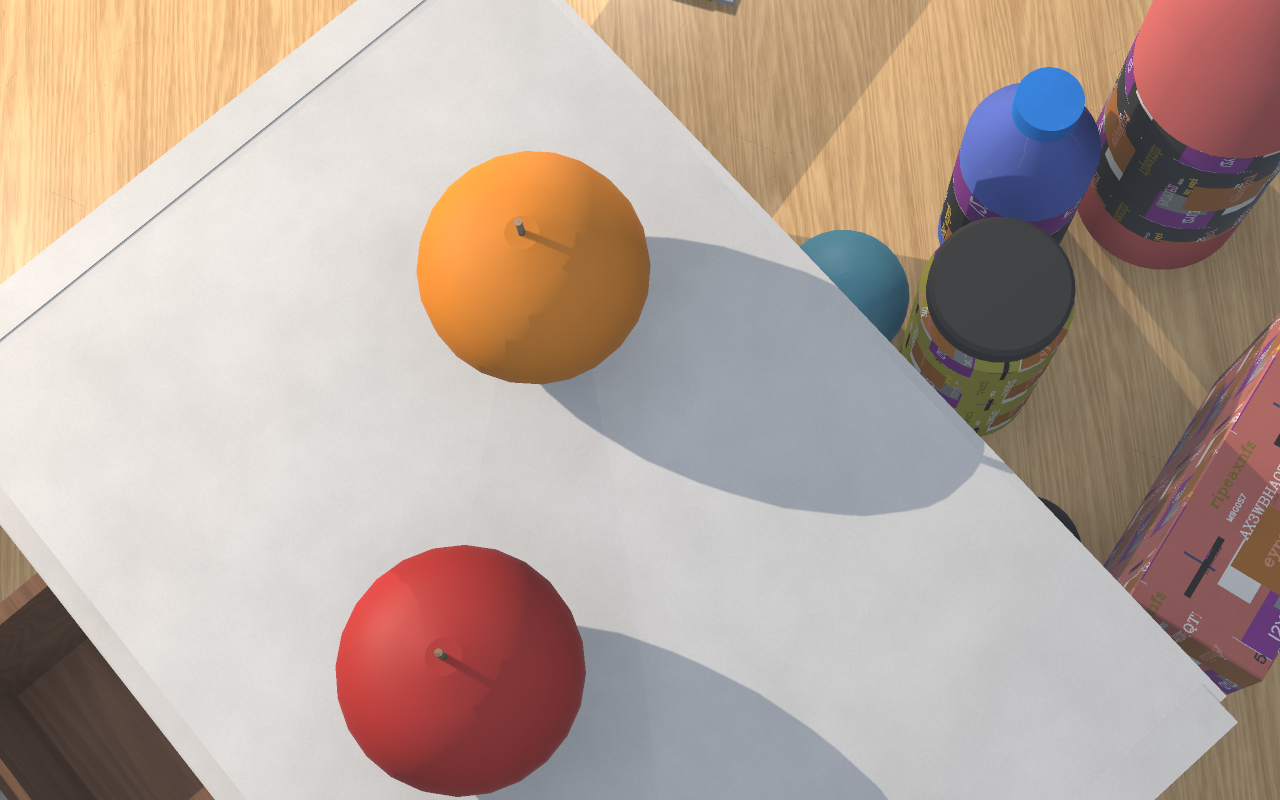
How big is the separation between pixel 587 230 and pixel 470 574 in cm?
11.8

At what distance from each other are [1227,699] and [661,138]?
0.43 metres

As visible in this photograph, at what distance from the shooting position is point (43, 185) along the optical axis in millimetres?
1020

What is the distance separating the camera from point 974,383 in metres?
0.85

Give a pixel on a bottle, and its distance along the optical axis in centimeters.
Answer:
(1025, 156), 83.9 centimeters

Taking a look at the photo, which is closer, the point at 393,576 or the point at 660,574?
the point at 393,576

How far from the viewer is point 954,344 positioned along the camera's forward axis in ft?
2.70

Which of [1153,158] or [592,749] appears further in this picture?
[1153,158]

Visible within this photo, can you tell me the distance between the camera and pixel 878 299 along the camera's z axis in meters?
0.92

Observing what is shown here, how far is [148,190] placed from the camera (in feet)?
2.28

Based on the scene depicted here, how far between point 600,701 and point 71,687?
0.40 meters

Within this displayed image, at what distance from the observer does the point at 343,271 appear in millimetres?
684

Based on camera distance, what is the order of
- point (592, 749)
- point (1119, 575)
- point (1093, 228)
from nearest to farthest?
point (592, 749) < point (1119, 575) < point (1093, 228)

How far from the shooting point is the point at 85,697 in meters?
0.93

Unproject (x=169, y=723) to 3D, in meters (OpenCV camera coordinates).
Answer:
(-0.167, 0.115, 0.665)

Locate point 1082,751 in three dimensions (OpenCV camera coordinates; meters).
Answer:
(0.148, 0.118, 0.627)

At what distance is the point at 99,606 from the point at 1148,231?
21.29 inches

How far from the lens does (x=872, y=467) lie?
2.150ft
